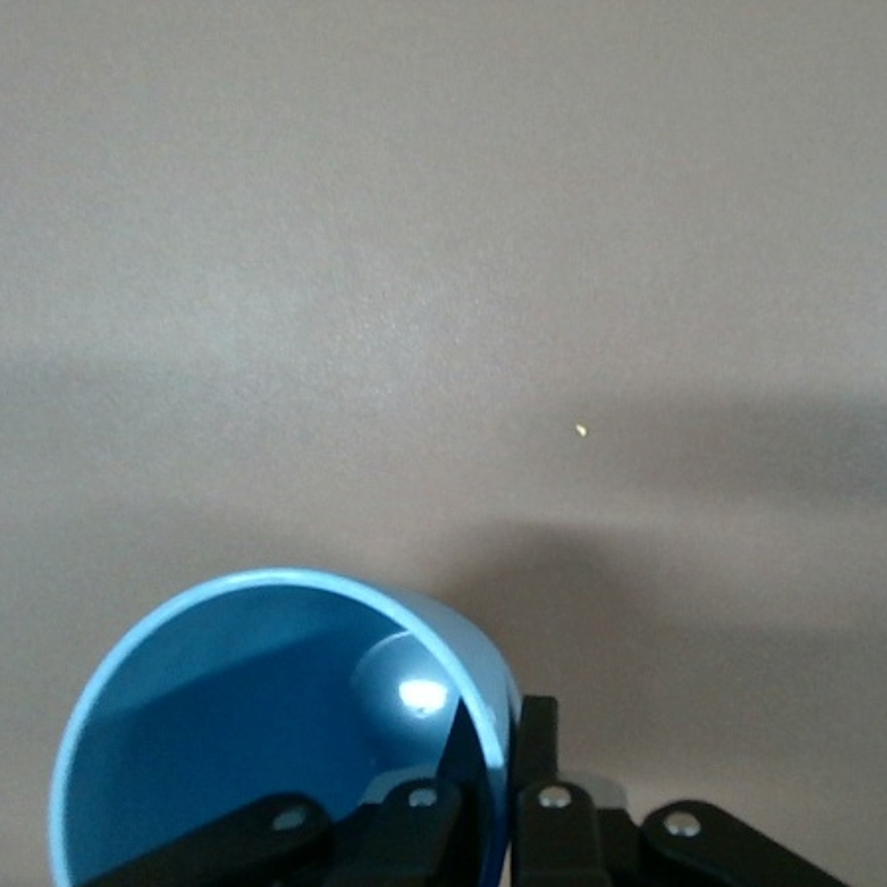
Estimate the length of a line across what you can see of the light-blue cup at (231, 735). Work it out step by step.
Physical size ~ 7.7 cm
Endpoints: (72, 716), (505, 768)
Size in the image = sqrt((505 - 72)**2 + (768 - 716)**2) = 436 px
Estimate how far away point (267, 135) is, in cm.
22.0
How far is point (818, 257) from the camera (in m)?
0.216
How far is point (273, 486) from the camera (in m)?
0.233
